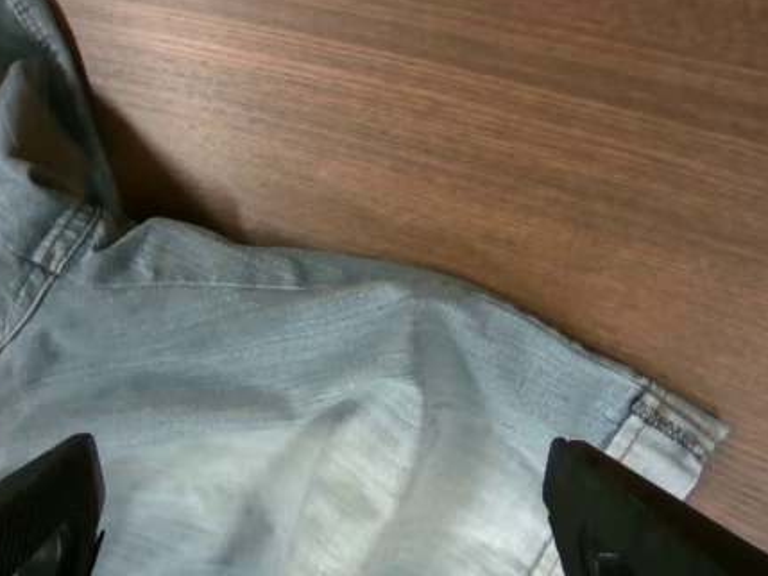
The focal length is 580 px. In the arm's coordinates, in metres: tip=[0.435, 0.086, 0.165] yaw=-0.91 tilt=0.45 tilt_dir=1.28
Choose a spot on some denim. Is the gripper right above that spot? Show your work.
Denim: at (324, 403)
Going straight down, the gripper lands at: (442, 304)
Error right in the picture ≈ -0.054 m
Error up in the picture ≈ -0.049 m
Picture right, in the arm's axes = (cos(yaw), sin(yaw)) = (cos(-0.91), sin(-0.91)) = (0.614, -0.790)
Picture up, in the arm's axes = (-sin(yaw), cos(yaw)) = (0.790, 0.614)
Move = error right · picture right + error up · picture up = -0.054 · (0.614, -0.790) + (-0.049) · (0.790, 0.614) = (-0.072, 0.013) m
Goal = tip + move = (0.435, 0.086) + (-0.072, 0.013) = (0.363, 0.099) m
Distance to move = √((-0.072)² + 0.013²) = 0.073 m
Lined up (within 0.02 m)? 0.073 ≥ 0.02, so no
